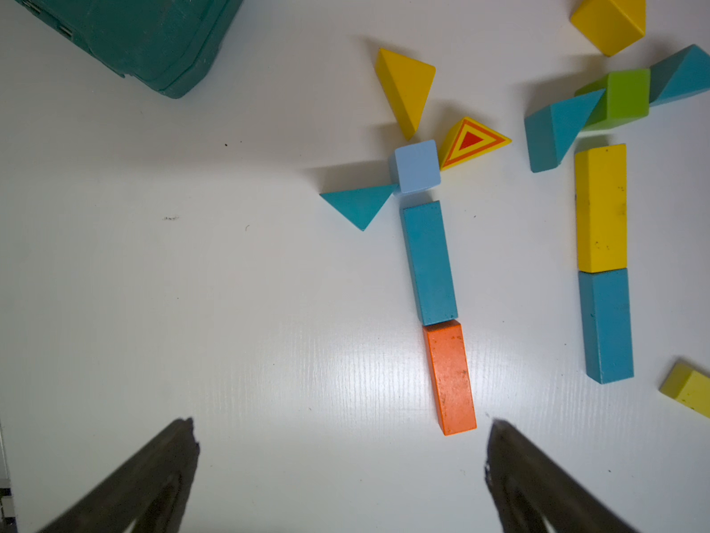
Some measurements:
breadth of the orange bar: 3.1 cm
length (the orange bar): 9.2 cm
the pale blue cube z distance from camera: 21.2 cm
